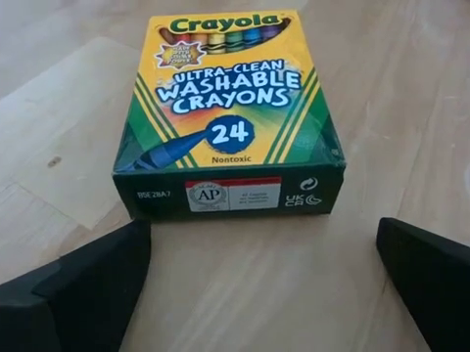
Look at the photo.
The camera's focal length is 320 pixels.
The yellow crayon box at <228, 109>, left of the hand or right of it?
left
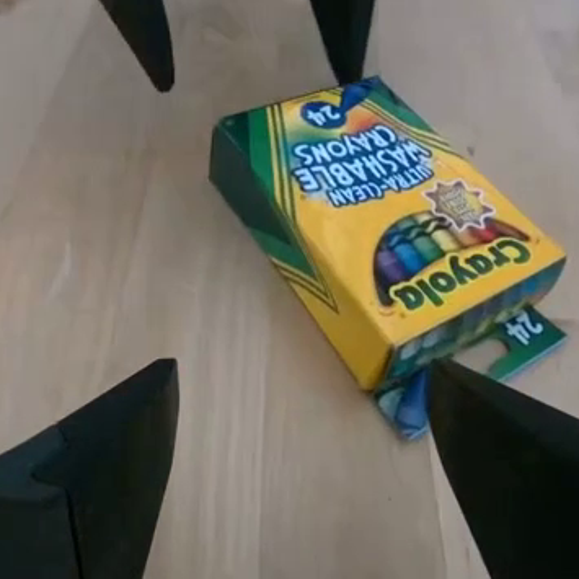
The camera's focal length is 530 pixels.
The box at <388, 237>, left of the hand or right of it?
right
